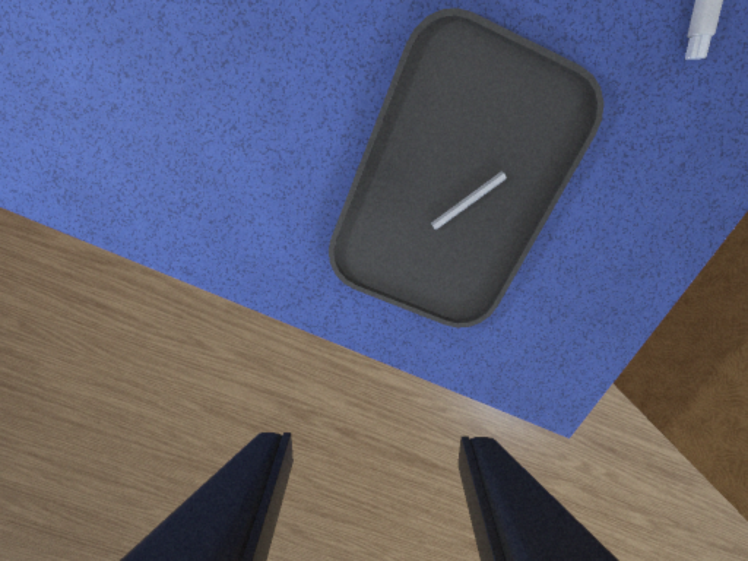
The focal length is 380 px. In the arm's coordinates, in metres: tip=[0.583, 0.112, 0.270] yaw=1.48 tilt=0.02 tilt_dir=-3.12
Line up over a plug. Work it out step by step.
Plug: at (701, 27)
Going straight down, the gripper lands at: (379, 222)
Gap right in the image: about 0.241 m
Gap up in the image: about 0.153 m
Image right, in the arm's axes = (cos(yaw), sin(yaw)) = (cos(1.48), sin(1.48)) = (0.091, 0.996)
Image up, in the arm's axes = (-sin(yaw), cos(yaw)) = (-0.996, 0.091)
Move = gap right * image right + gap up * image up = 0.241 * (0.091, 0.996) + 0.153 * (-0.996, 0.091) = (-0.130, 0.254) m
Goal = tip + move = (0.583, 0.112) + (-0.130, 0.254) = (0.453, 0.366) m
Length of the move = sqrt((-0.130)^2 + 0.254^2) = 0.285 m
Lined up before the move (within 0.02 m)? 0.285 >= 0.02, so no
